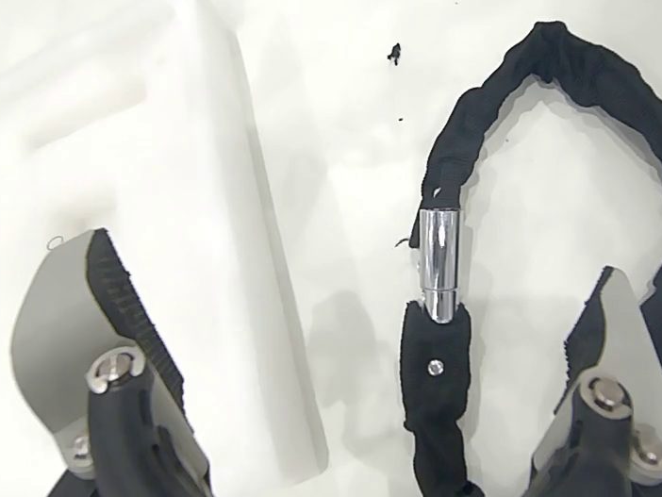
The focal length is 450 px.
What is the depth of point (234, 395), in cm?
19.4
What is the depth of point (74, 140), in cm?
27.9
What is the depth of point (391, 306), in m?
0.228
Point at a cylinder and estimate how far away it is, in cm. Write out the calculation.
Position in the image: (440, 262)
Edge pixels: (438, 208), (438, 323)
Apparent size = 323 - 208 = 115 px
Physical size: about 4.9 cm
Distance = focal length * physical size / apparent size = 450 * 4.9 / 115 = 19.2 cm
